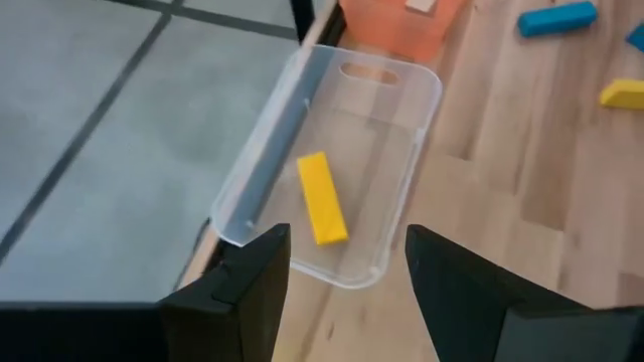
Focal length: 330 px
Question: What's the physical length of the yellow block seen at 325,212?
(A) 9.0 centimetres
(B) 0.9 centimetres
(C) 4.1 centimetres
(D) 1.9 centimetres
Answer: A

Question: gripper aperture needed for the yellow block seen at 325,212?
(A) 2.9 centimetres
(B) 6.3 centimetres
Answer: A

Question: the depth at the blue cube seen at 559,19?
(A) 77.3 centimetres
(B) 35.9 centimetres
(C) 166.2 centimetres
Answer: B

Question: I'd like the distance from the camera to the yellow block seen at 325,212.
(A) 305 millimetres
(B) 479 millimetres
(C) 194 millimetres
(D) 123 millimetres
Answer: A

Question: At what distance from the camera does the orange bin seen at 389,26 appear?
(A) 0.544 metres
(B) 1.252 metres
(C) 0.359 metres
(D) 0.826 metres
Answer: C

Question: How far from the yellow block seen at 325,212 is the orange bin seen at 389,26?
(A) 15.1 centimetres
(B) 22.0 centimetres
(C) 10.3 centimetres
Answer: B

